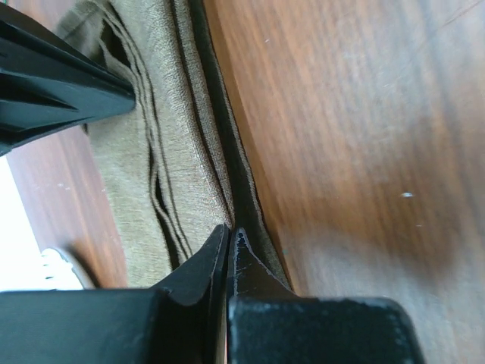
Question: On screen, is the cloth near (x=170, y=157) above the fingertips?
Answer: Yes.

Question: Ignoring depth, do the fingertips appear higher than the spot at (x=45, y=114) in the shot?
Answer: No.

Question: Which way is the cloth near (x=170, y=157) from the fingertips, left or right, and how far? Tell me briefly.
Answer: Something like 3.9cm left.

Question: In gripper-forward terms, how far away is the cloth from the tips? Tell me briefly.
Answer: The cloth: 5.5cm.

